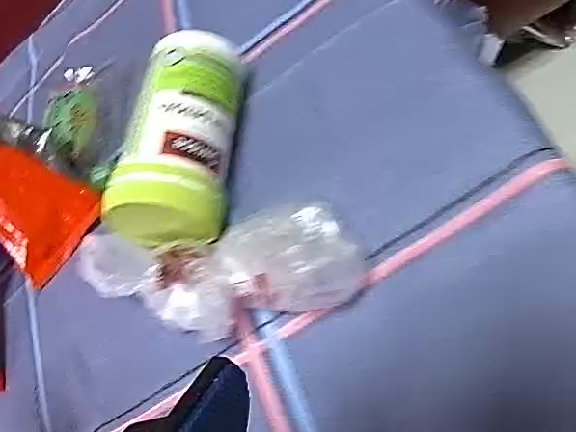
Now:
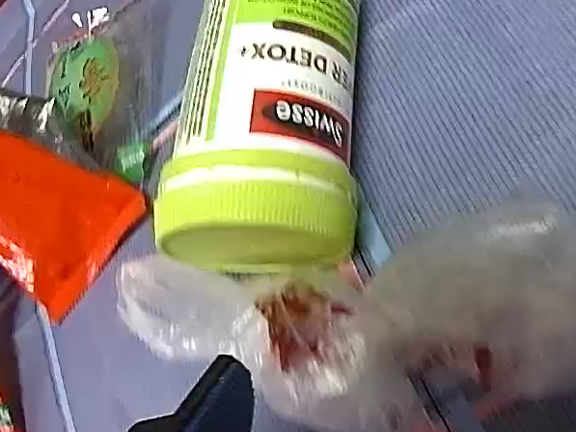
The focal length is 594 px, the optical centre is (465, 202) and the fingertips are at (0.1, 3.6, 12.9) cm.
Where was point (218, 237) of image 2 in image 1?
[134, 214]
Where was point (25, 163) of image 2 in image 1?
[28, 173]
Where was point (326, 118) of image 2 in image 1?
[206, 149]
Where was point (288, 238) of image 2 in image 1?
[175, 219]
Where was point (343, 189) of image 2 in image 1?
[212, 191]
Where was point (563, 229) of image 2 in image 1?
[322, 217]
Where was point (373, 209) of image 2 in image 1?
[236, 209]
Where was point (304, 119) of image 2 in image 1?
[191, 149]
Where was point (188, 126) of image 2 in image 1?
[127, 150]
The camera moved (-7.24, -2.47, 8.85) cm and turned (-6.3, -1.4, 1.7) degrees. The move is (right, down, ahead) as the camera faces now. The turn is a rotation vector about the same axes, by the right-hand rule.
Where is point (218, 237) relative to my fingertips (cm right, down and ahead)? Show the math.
Match in image 1: (134, 214)
Lens distortion: noticeable, but triangulation still works here
Without the rotation = (134, 214) rotated by (6.3, 1.4, -1.7) degrees = (151, 158)
Parallax in y = 158 − 237 = -79 px
Pixels from centre = 158 − 202 = -44 px
Depth = (focal length × move down − pixels from centre × move ahead) ÷ parallax = (594 × (-2.47) − (-44) × 8.85) ÷ (-79) = (-1467.18 − (-389.4)) ÷ (-79) = -1077.78 ÷ (-79) = 13.6 cm
Right of the camera ≈ -6.1 cm
Down from the camera ≈ 0.9 cm
Offset = (right, down, depth) − fingertips = (-6.1, 0.9, 13.6) − (0.1, 3.6, 12.9) = (-6.2, -2.7, 0.7) cm
Between the fingers? no
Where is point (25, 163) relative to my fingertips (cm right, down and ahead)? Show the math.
Match in image 1: (28, 173)
Lens distortion: noticeable, but triangulation still works here
Without the rotation = (28, 173) rotated by (6.3, 1.4, -1.7) degrees = (44, 121)
Parallax in y = 121 − 163 = -42 px
Pixels from centre = 121 − 202 = -81 px
Depth = (focal length × move down − pixels from centre × move ahead) ÷ parallax = (594 × (-2.47) − (-81) × 8.85) ÷ (-42) = (-1467.18 − (-716.85)) ÷ (-42) = -750.33 ÷ (-42) = 17.9 cm
Right of the camera ≈ -16.6 cm
Down from the camera ≈ -1.5 cm
Offset = (right, down, depth) − fingertips = (-16.6, -1.5, 17.9) − (0.1, 3.6, 12.9) = (-16.7, -5.1, 5.0) cm
Between the fingers? no
